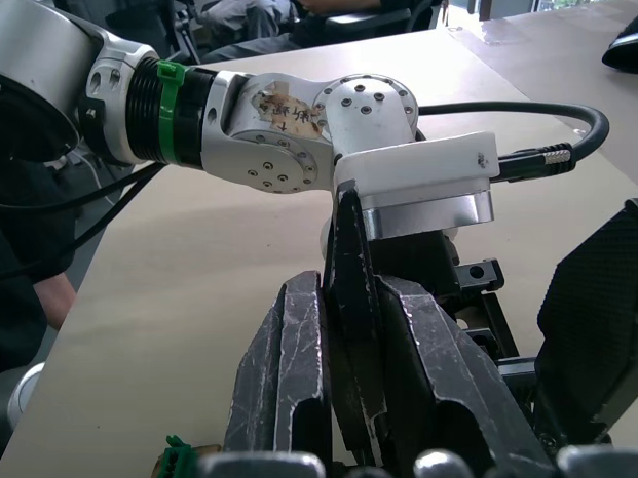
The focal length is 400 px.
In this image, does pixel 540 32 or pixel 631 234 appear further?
pixel 540 32

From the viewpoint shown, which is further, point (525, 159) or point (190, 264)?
point (190, 264)

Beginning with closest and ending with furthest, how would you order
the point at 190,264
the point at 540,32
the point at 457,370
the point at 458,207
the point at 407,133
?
the point at 457,370 < the point at 458,207 < the point at 407,133 < the point at 190,264 < the point at 540,32

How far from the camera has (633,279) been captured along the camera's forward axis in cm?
7.6

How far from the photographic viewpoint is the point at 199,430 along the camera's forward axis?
18.3 cm

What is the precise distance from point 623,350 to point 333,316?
2.28 inches

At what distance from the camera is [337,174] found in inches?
4.71

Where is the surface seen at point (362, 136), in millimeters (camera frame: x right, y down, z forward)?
(21, -49, 195)

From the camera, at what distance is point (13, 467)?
0.594ft

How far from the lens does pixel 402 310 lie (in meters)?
0.075

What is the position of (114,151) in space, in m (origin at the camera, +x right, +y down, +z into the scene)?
(-0.115, -0.050, 0.228)

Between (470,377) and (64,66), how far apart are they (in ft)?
0.763

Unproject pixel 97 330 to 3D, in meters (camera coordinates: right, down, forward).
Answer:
(-0.130, 0.054, 0.237)

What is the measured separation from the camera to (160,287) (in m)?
0.258

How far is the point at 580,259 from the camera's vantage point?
0.287 ft

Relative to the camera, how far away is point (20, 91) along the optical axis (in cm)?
18.9

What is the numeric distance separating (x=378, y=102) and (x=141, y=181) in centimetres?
16.5

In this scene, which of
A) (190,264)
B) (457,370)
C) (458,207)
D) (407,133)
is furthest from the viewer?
(190,264)

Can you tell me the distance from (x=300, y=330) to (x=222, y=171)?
17.9 centimetres

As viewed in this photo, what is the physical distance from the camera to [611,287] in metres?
0.079

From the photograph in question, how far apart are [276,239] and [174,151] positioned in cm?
8.9

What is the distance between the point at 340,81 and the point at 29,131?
0.533 feet

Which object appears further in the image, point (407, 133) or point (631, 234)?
point (407, 133)
